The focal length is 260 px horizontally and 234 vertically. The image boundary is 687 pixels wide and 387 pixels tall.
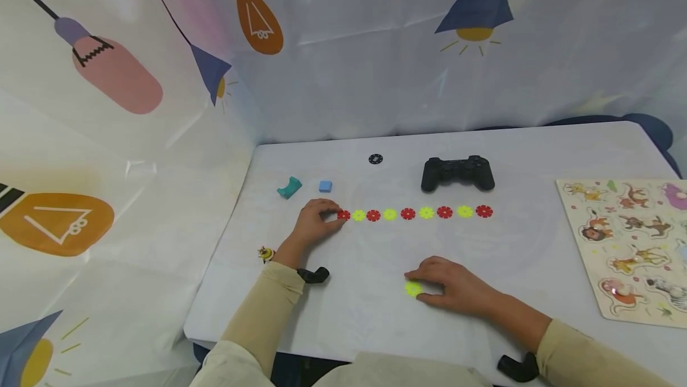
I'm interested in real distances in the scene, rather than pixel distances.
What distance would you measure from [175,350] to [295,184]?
0.483 metres

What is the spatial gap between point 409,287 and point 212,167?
0.531m

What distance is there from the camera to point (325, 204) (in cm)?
61.6

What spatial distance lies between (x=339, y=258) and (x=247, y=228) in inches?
10.53

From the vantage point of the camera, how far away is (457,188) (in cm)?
61.1

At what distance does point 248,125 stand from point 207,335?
0.587 metres

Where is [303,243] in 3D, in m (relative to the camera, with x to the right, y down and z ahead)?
(-0.087, 0.121, 0.556)

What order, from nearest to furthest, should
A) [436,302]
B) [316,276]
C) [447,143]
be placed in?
1. [436,302]
2. [316,276]
3. [447,143]

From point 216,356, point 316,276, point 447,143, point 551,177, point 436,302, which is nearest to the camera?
point 216,356

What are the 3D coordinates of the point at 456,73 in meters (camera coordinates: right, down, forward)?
(0.251, -0.298, 0.581)

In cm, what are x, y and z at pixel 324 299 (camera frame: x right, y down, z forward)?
(-3.9, 24.2, 52.8)

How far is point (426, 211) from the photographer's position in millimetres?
595

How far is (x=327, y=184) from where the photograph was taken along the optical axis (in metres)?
0.683

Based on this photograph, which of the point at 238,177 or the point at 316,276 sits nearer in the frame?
the point at 316,276

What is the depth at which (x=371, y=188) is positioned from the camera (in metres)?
0.663

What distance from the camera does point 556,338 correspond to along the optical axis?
0.363 metres

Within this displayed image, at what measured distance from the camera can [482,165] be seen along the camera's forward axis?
0.583m

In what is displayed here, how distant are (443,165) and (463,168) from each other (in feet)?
0.142

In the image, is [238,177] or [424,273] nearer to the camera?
[424,273]

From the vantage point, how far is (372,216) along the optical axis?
24.12 inches

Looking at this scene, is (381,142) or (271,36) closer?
(271,36)

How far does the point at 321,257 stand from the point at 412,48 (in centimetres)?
53.5

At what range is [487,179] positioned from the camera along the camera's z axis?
583mm
